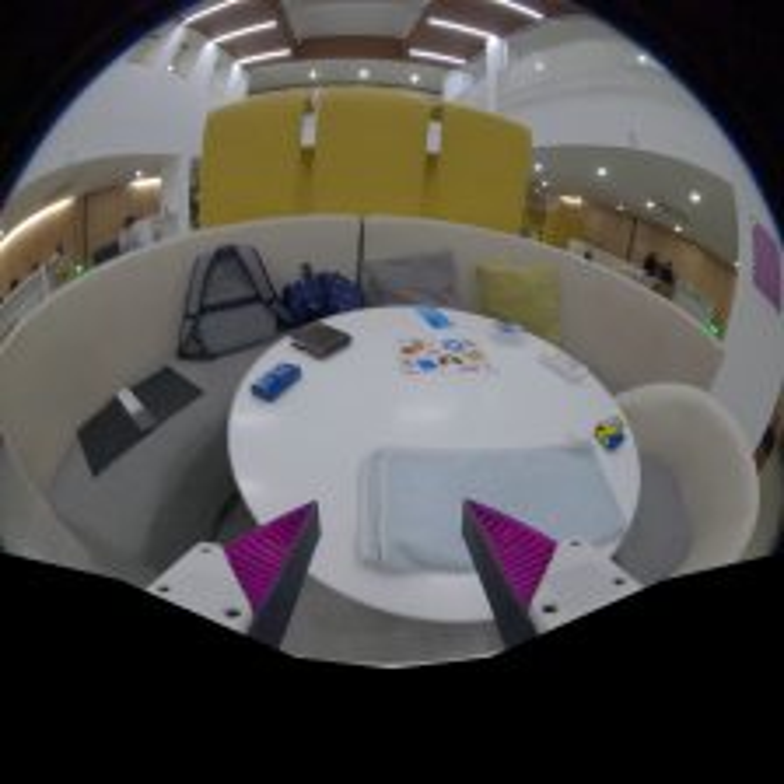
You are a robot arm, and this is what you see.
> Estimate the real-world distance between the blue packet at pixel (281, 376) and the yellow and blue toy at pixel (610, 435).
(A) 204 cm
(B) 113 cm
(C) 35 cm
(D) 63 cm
(D)
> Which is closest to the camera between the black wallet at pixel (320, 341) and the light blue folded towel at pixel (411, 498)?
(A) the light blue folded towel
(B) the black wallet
(A)
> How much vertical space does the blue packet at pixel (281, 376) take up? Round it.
2 cm
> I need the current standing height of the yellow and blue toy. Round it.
3 cm
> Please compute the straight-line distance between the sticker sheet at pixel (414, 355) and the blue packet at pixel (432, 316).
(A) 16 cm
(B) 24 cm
(B)
